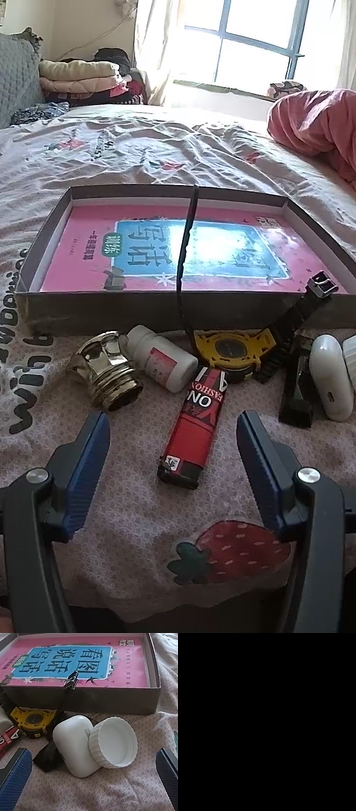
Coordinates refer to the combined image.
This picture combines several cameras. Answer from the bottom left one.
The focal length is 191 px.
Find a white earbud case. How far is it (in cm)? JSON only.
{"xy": [76, 744], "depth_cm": 17.5}
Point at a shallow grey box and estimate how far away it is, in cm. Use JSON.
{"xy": [111, 701], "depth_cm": 22.0}
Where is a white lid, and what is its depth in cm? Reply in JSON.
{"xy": [114, 742], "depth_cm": 17.8}
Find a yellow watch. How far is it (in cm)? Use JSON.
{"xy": [32, 719], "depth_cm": 23.0}
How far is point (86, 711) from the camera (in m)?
0.237
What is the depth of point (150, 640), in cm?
31.2
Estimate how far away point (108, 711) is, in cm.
23.3
